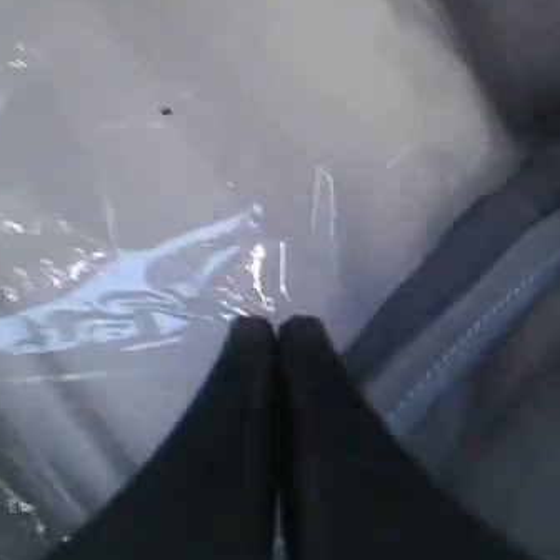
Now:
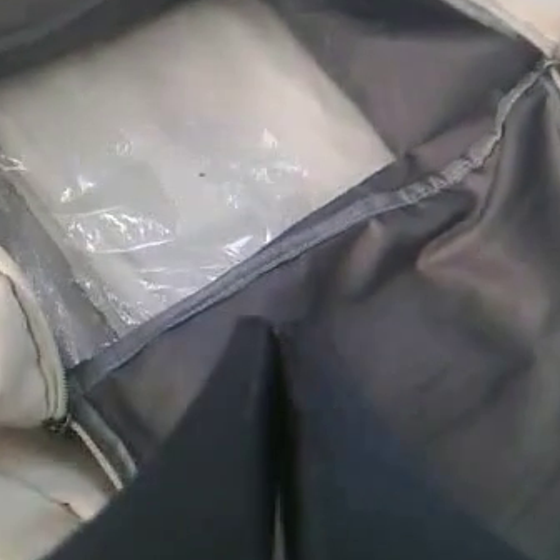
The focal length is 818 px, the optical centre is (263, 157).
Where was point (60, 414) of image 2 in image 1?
out of view
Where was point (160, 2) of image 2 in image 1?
out of view
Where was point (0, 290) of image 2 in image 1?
out of view
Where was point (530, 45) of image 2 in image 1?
out of view
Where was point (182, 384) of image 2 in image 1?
out of view
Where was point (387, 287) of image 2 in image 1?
[545, 403]
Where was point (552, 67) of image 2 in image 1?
out of view
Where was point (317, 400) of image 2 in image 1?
on the gripper
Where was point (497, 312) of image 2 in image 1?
out of view
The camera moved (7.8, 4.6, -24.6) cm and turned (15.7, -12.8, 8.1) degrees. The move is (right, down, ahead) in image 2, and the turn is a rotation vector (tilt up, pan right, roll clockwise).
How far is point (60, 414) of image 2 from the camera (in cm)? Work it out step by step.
In image 1: out of view, so can't triangulate
Depth ≈ 32.9 cm
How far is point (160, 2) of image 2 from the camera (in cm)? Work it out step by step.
In image 1: out of view, so can't triangulate
Depth ≈ 56.0 cm
